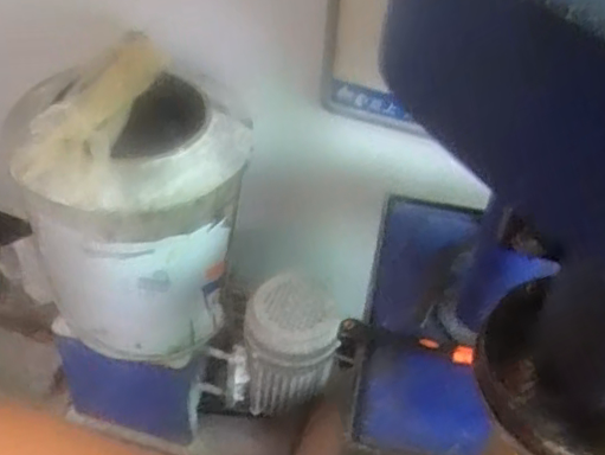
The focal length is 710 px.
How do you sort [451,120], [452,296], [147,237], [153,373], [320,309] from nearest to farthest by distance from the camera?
[451,120]
[452,296]
[147,237]
[320,309]
[153,373]

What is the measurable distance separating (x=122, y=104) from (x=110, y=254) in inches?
8.99

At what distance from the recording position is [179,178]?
3.171 feet

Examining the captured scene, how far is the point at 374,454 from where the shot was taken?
77.9 centimetres

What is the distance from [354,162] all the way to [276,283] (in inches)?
11.32

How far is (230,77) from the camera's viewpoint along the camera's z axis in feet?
4.59

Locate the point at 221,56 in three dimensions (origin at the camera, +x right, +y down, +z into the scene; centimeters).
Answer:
(-15.7, -33.3, 137.7)

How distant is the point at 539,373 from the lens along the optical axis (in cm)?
38.9

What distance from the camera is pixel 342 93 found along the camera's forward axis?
3.871ft

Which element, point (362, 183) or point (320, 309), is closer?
point (320, 309)

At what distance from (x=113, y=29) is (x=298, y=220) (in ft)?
1.80

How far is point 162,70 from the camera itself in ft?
3.57

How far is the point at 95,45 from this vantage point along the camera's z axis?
1.47 meters

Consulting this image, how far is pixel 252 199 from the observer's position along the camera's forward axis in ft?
4.80

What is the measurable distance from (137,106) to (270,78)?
0.28 meters

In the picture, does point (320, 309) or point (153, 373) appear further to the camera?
point (153, 373)

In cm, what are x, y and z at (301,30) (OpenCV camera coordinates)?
(-0.2, -35.6, 127.6)

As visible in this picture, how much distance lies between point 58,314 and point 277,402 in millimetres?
453

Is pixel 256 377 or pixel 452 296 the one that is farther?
pixel 256 377

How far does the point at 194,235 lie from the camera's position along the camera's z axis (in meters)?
1.04

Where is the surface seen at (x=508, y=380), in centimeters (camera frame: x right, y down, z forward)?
(11.7, 8.7, 40.0)

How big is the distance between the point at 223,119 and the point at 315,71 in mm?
312

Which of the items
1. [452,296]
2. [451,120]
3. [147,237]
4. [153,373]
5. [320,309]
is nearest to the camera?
[451,120]
